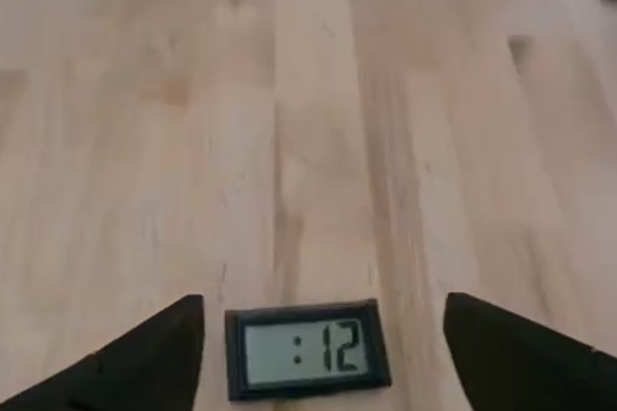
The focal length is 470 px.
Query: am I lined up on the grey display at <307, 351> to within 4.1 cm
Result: No
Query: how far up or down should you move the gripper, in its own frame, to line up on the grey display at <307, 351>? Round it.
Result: You'd move 5 cm down.
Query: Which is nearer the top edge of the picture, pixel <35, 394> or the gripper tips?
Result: The gripper tips are closer to the top edge than pixel <35, 394>.
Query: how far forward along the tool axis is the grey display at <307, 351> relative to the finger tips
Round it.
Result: 6 cm or so.
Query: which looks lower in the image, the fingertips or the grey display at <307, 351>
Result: In the image, the grey display at <307, 351> appears lower than the fingertips.
